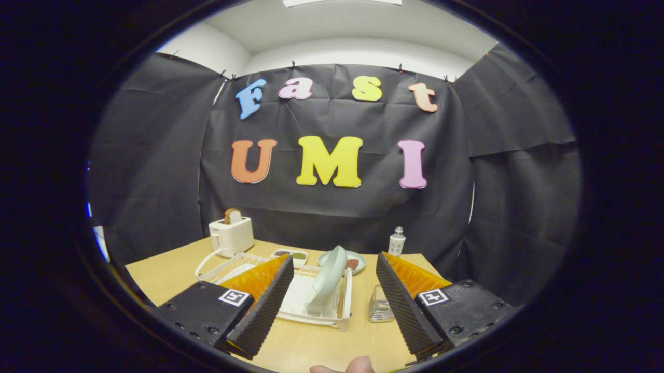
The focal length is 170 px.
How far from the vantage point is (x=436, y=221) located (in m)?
0.861

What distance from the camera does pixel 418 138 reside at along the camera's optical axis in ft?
2.830

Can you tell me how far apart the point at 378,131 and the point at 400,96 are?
36.7 cm

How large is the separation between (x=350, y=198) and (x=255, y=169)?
0.587 metres

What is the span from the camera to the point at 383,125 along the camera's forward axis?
886 mm

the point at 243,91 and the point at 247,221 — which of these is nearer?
the point at 247,221

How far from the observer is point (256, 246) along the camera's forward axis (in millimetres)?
762

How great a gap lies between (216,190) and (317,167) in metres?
0.696

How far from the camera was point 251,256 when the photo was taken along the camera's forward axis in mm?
503

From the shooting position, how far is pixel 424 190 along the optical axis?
0.870m

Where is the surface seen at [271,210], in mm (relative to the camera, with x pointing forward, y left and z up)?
(903, 377, -128)

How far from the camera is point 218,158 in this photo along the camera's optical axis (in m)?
0.877

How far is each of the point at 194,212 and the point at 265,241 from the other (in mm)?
581

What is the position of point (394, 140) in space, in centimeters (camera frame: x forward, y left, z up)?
(88.2, -33.2, 33.4)

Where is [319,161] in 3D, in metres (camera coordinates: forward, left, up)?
(0.898, 0.093, 0.180)

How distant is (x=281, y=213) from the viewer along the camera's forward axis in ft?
2.961

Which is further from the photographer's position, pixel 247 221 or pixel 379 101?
pixel 379 101

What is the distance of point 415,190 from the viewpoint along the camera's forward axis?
873mm

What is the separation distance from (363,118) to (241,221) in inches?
35.39

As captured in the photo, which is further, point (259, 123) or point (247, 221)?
point (259, 123)

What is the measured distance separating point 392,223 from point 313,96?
1004 millimetres
